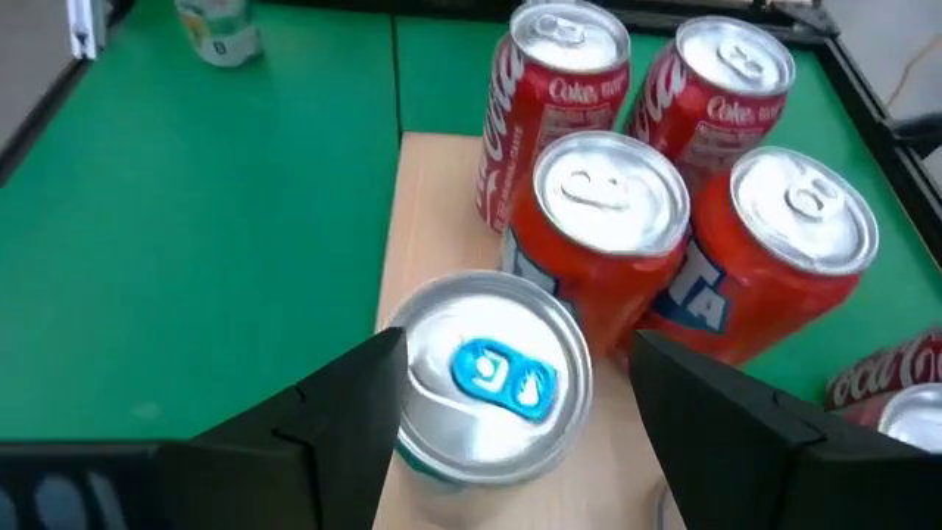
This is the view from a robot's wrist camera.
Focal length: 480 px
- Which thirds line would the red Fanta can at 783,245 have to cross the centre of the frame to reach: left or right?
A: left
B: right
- A
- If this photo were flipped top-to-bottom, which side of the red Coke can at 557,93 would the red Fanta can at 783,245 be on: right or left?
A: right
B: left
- A
